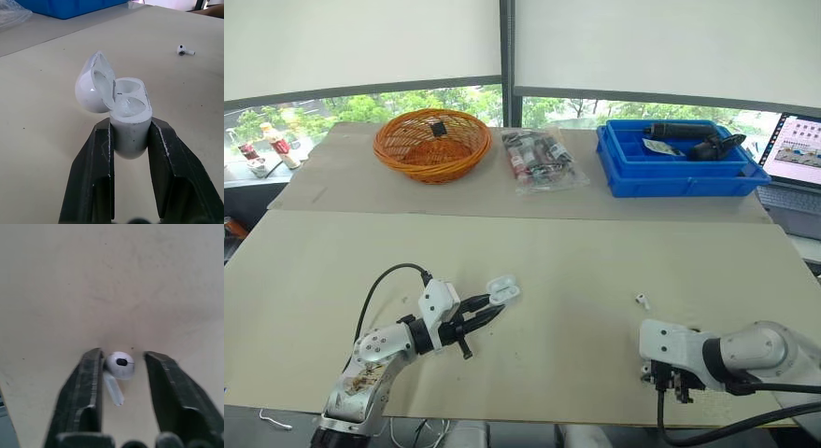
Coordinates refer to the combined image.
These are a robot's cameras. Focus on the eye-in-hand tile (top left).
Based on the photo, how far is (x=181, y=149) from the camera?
0.068m

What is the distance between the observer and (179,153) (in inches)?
2.59

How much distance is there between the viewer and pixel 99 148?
68mm

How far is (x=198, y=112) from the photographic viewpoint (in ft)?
0.606

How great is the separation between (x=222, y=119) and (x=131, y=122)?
0.466ft

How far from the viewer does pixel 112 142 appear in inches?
2.92

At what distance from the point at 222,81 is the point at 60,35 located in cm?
27.7

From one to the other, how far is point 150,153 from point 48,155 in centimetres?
8.4

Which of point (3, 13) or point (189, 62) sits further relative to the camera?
point (3, 13)

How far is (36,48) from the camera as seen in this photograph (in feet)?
0.933

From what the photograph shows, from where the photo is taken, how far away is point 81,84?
74 mm

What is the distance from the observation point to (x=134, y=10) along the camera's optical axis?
1.754 ft

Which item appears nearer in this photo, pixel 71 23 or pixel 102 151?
pixel 102 151

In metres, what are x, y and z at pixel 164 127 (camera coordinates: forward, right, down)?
(0.080, 0.023, 0.007)

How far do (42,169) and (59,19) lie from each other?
1.259 feet

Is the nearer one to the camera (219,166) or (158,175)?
(158,175)

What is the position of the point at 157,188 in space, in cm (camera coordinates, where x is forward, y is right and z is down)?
(7.3, 1.8, 3.1)

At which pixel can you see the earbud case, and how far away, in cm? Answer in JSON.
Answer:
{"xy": [128, 117], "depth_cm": 8.1}
